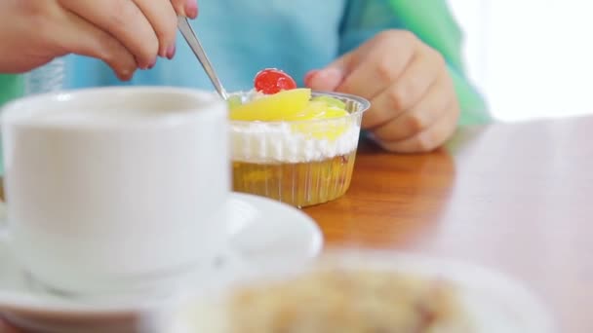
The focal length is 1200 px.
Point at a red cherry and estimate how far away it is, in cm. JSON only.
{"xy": [273, 81], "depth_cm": 70.1}
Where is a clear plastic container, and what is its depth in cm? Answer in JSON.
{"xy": [297, 155], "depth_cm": 64.9}
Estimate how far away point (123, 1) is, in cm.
69.1
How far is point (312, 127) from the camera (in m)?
0.646
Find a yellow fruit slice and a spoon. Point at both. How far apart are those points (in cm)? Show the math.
Yellow fruit slice: at (273, 106), depth ≈ 65.5 cm
Spoon: at (200, 55), depth ≈ 75.1 cm
Gap across the image ≈ 6.1 cm
Depth gap = 75.1 - 65.5 = 9.6 cm
Distance = √(gap across the image² + depth gap²) = √(6.1² + 9.6²) = 11.4 cm
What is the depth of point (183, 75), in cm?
97.9
